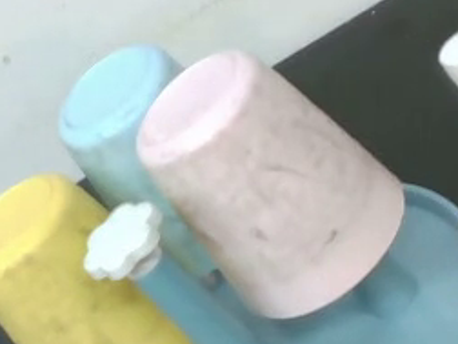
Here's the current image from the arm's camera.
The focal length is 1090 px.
Question: How long is the pink cup at (286, 201), measured along its longest visible side in meters? Number only.
Answer: 0.093

Question: To pick up the pink cup at (286, 201), how wide is it across in meters? Number only.
Answer: 0.059

